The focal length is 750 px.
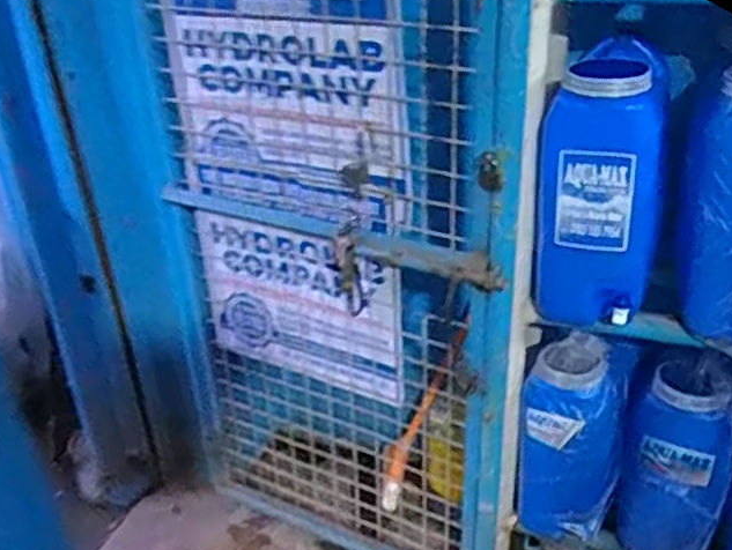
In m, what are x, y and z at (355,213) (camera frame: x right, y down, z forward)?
(-0.017, -0.104, 1.263)

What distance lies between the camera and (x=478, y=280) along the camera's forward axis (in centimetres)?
116.0

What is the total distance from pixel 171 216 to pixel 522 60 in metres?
0.838

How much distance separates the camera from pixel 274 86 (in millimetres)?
1269

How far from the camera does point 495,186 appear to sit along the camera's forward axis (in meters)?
1.112

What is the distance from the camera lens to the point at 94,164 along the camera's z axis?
5.397 feet

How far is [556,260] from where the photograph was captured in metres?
1.257

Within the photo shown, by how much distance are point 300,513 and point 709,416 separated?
0.973m

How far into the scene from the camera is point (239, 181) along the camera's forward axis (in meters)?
1.406

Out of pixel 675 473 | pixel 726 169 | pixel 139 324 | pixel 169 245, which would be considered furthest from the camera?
pixel 139 324

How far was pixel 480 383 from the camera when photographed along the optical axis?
51.55 inches

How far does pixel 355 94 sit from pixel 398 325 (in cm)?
42.7

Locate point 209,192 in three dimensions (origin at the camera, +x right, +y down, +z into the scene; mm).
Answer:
(-301, -160, 1451)

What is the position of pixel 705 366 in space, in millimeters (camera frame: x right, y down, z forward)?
(604, 163, 1326)

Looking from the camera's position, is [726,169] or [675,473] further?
[675,473]

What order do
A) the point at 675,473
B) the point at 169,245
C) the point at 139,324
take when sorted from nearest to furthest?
the point at 675,473
the point at 169,245
the point at 139,324

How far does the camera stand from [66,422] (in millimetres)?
2034

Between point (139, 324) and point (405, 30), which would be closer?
point (405, 30)

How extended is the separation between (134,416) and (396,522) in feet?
2.465

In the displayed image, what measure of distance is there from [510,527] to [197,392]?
78.7 cm

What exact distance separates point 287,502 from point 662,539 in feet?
2.807

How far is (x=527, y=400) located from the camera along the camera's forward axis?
1.420 meters
